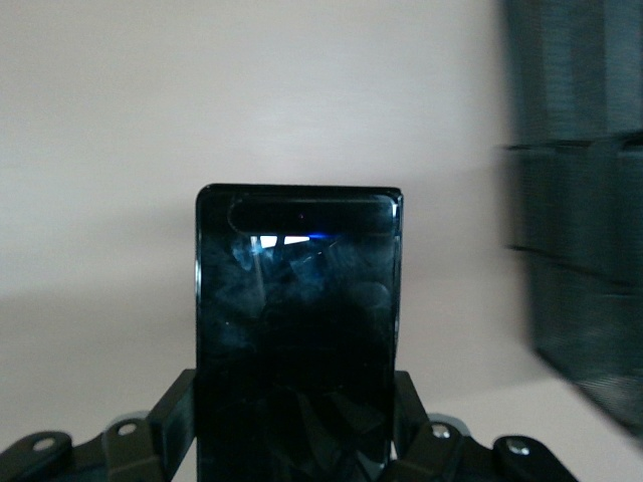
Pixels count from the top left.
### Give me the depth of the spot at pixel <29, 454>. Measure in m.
0.098

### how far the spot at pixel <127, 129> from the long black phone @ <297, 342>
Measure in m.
0.274

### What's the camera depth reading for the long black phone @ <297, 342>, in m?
0.134

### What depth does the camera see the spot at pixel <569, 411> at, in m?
0.383

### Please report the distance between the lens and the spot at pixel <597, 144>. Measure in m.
0.226

